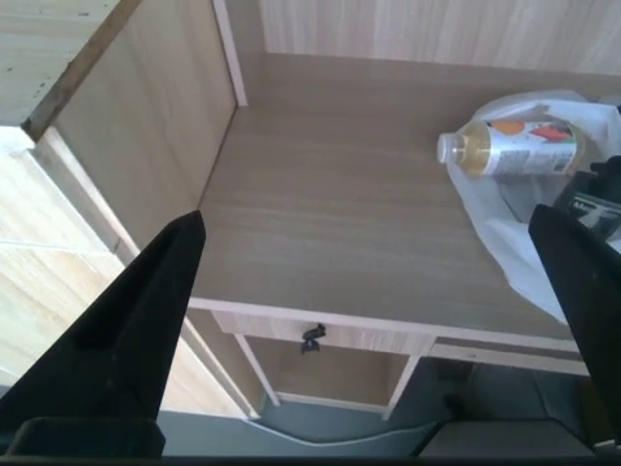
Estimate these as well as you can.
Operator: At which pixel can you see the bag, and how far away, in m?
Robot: (515, 244), 0.437 m
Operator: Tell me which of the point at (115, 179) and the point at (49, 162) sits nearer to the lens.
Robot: the point at (49, 162)
